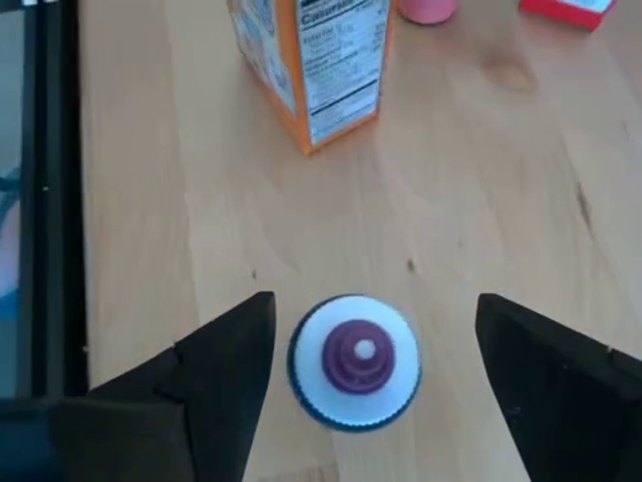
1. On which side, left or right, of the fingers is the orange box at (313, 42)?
left
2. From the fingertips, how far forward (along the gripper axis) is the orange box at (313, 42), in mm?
approx. 63 mm
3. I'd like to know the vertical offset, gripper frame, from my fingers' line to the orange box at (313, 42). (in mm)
66 mm up
